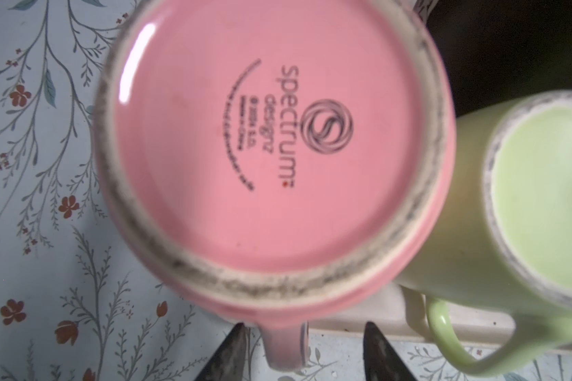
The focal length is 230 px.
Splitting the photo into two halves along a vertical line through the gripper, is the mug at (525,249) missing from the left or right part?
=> left
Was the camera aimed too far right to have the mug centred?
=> no
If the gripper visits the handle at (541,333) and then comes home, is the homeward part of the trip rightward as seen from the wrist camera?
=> no
